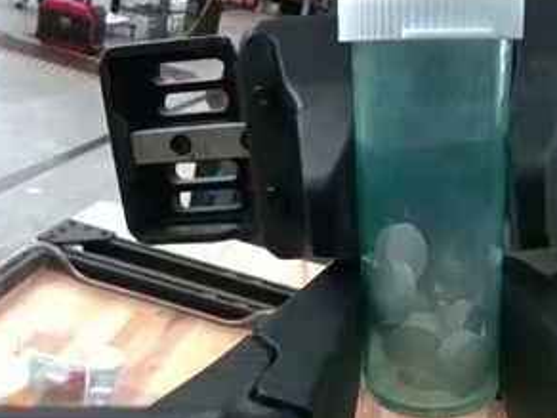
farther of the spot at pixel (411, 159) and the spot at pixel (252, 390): The spot at pixel (411, 159)
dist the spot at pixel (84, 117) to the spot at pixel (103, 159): 67.5 cm
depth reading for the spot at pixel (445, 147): 8.7 cm
